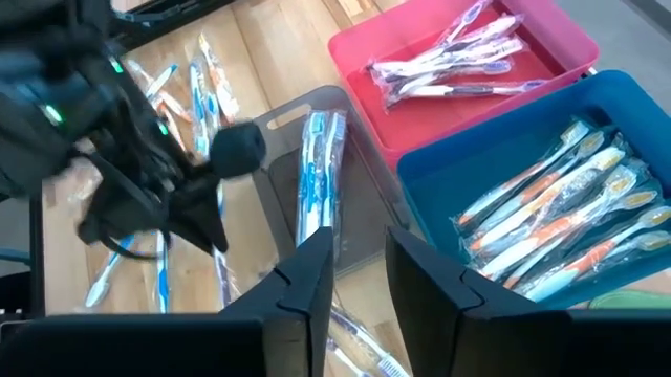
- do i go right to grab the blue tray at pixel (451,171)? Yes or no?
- Yes.
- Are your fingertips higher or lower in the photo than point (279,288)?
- Higher.
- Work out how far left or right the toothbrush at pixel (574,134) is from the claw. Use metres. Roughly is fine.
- 0.26 m right.
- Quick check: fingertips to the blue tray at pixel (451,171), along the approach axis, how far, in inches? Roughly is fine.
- 11 in.
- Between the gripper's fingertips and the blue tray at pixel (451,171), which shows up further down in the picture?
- The gripper's fingertips.
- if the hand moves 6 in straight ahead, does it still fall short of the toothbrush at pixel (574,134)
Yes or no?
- Yes.
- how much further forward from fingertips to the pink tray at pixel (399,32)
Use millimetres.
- 399 mm.
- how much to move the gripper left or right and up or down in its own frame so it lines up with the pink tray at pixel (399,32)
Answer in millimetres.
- 75 mm right, 86 mm up.
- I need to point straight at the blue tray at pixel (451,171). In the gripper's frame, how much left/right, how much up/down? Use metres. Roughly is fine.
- 0.13 m right, 0.07 m down.
